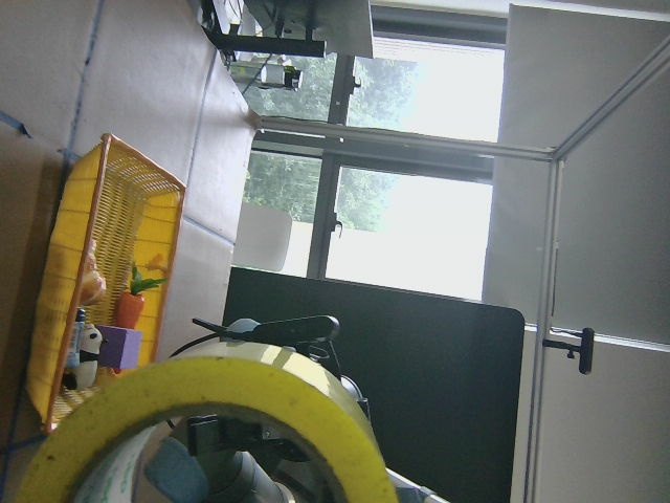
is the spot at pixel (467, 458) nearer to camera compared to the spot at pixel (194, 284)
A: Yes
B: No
B: No
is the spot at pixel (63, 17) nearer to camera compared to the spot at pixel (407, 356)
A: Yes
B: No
A: Yes
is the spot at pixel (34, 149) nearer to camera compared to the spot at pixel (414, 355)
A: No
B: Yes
B: Yes
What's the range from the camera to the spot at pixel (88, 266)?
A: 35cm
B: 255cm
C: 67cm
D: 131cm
C: 67cm
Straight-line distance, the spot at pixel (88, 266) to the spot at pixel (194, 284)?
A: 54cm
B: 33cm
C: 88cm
A: 54cm
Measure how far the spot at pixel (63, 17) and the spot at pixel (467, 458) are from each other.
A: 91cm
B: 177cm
B: 177cm
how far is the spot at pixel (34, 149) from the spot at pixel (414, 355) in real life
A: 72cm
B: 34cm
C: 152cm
C: 152cm
